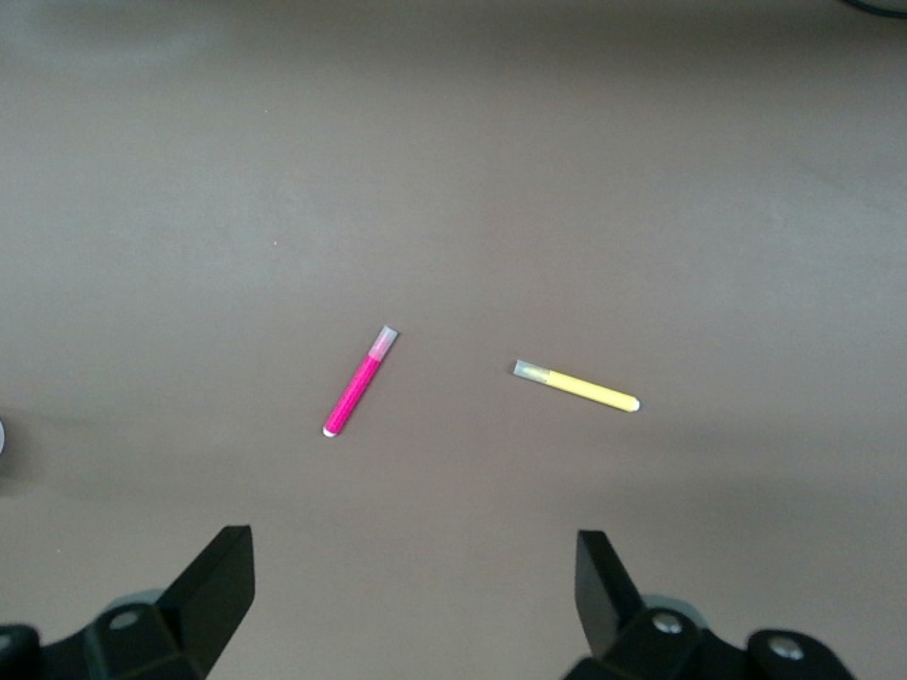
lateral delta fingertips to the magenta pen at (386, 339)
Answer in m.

left by 0.059 m

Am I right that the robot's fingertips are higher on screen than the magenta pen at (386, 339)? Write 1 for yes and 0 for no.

0

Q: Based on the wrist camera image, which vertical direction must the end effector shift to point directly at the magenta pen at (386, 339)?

up

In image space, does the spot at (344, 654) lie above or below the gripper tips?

below

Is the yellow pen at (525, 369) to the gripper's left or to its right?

right

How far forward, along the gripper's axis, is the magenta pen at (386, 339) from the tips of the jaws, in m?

about 0.413 m

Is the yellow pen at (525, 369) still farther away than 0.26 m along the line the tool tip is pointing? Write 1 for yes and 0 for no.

1

